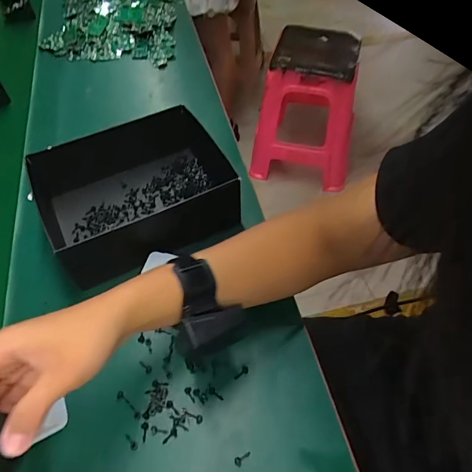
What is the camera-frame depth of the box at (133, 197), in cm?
53.6
